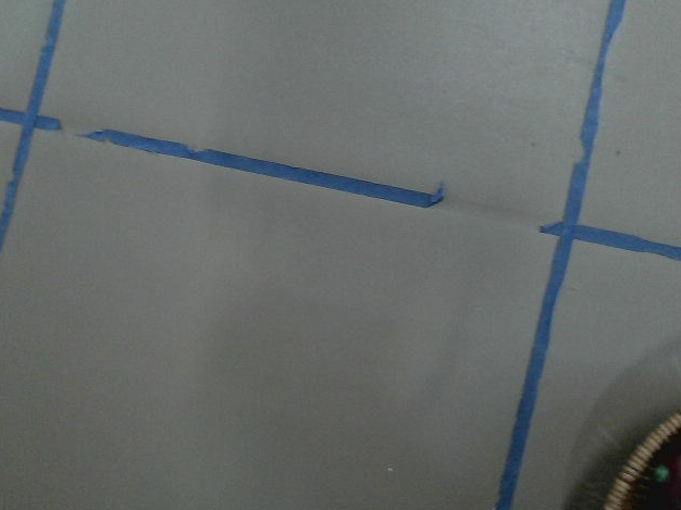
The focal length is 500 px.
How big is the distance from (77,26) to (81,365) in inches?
9.90

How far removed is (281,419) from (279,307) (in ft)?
0.252

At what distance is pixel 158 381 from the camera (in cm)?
35.5

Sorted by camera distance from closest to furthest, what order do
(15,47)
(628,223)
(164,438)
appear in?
(628,223), (164,438), (15,47)

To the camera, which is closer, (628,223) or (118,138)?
(628,223)

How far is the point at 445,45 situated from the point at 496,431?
26.3cm

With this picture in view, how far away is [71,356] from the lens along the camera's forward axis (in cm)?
36.2

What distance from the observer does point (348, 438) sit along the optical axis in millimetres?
341

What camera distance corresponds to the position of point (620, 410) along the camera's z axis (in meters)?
0.325

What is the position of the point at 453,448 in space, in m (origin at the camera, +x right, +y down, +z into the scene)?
(0.075, 0.128, 0.334)

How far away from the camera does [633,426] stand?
324 millimetres

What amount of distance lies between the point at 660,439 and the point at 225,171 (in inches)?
12.45

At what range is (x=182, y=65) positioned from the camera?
0.364 m

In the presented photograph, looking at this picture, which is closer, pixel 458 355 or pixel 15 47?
pixel 458 355

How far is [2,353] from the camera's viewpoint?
367mm

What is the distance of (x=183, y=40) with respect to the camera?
0.365 metres

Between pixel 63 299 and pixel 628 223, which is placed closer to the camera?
pixel 628 223

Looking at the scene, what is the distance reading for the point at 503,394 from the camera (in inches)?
13.11

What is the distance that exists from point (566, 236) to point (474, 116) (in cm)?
10.1

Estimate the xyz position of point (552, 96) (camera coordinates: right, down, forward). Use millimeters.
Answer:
(142, -107, 338)

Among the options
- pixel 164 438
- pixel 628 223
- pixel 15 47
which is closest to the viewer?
pixel 628 223

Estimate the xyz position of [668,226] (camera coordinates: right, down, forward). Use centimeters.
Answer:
(21.4, -1.8, 32.8)

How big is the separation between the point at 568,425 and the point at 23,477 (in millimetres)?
381
